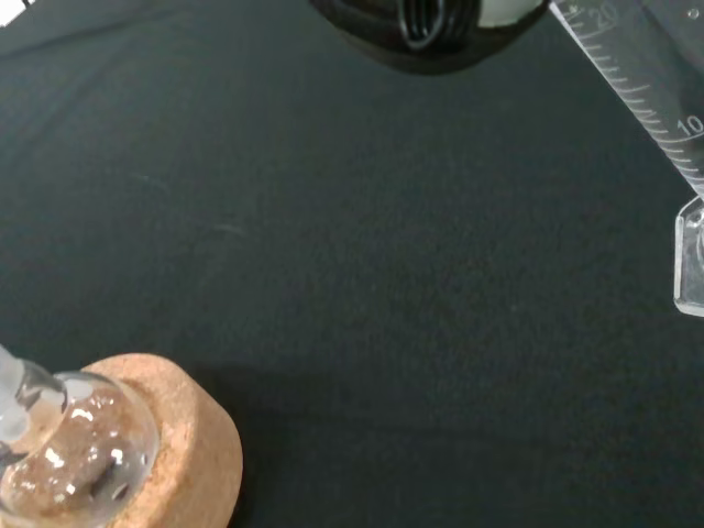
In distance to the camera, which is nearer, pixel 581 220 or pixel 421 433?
pixel 421 433

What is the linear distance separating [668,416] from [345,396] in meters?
0.10

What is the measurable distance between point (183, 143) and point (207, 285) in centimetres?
13.0

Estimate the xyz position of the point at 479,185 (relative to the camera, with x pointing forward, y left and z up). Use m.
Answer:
(0.273, -0.050, 0.032)

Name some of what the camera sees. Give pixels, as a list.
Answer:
- cork ring (165, 439)

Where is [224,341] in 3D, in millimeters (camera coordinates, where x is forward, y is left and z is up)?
(265, 51, -30)

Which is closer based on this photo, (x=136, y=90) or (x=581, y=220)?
(x=581, y=220)

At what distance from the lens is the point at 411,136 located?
0.31m

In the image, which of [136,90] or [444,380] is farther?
[136,90]

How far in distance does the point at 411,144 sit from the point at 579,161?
0.08m

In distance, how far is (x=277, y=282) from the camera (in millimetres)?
278

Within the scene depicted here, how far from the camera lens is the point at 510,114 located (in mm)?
297

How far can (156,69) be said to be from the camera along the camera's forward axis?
478mm

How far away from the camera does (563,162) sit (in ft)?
0.87

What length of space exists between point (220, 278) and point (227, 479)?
0.341ft

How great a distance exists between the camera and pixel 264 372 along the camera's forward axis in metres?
0.25

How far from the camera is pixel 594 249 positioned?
0.755 ft

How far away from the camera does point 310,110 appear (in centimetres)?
36.3
